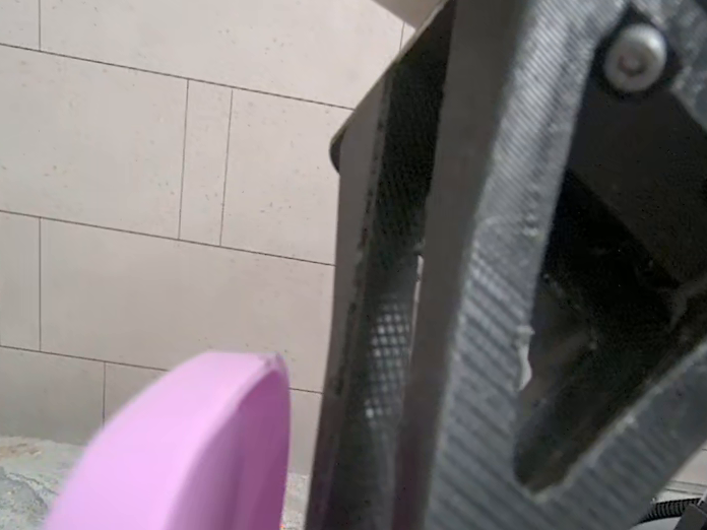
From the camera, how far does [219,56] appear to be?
1.954ft

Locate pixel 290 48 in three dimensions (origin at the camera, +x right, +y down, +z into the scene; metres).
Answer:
(-0.051, -0.168, 0.589)

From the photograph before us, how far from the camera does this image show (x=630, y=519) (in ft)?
0.234

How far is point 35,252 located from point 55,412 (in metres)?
0.155

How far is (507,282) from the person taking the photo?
0.233 feet

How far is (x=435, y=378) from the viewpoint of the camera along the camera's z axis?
0.069m

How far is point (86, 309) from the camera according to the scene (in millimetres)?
667

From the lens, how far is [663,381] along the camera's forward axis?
0.078m

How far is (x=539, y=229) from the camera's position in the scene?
73mm

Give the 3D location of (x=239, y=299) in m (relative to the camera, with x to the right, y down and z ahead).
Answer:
(-0.105, 0.033, 0.654)

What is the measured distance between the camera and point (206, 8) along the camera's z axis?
1.922ft

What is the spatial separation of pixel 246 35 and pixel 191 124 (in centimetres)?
8.6

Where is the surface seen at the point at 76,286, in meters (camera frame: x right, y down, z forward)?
(-0.254, 0.022, 0.660)

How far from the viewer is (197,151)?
0.619m
